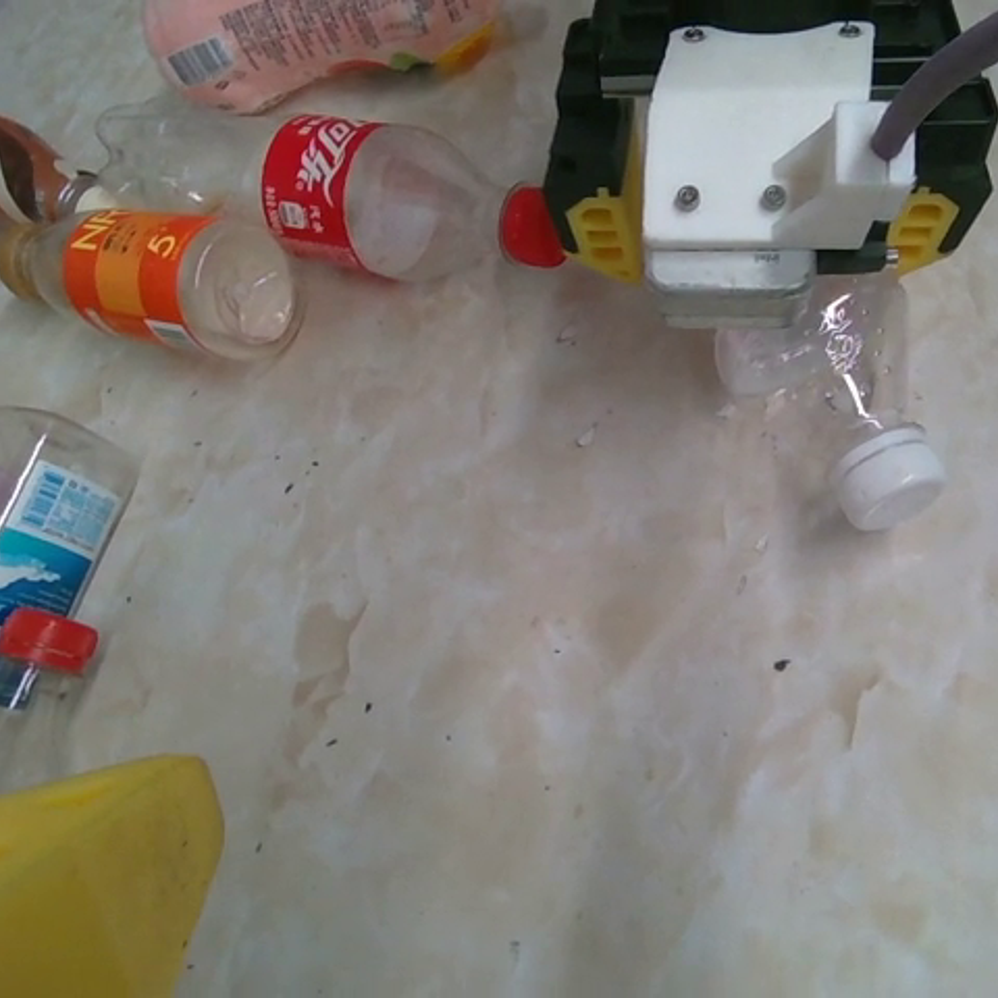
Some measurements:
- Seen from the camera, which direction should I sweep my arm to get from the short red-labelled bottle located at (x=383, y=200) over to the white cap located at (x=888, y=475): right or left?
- Right.
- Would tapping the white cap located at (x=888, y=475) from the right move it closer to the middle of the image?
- Yes.
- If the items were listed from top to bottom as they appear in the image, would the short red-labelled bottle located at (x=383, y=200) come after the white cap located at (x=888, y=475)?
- No.
